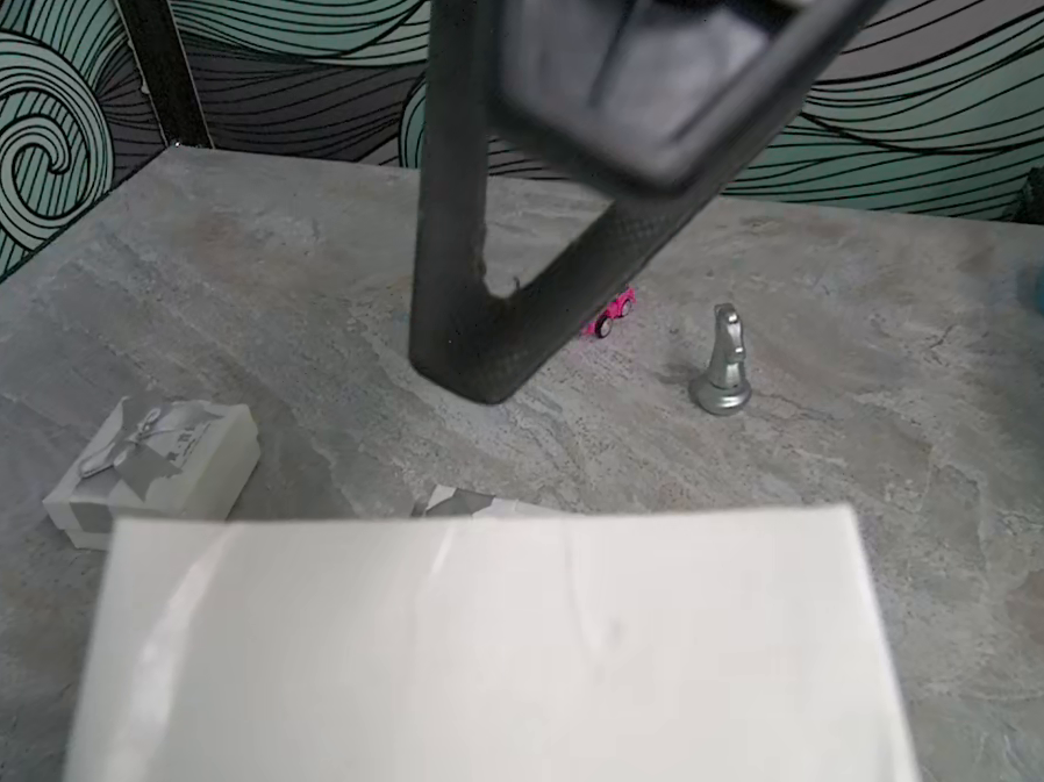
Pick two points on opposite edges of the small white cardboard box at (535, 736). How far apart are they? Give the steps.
Real span ≈ 6.6 cm
Opposite edges: (70, 744), (906, 730)
Apparent span = √((906 − 70)² + (744 − 730)²) = 836 px
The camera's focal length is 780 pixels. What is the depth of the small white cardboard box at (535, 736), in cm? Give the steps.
Distance from the camera = focal length × real span ÷ apparent span = 780 × 6.6 ÷ 836 = 6.2 cm
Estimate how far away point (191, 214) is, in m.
0.642
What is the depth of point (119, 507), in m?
0.367
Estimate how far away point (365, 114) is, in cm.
71.9
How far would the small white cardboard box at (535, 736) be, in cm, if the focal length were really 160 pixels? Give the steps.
Distance from the camera = focal length × real span ÷ apparent span = 160 × 6.6 ÷ 836 = 1.3 cm
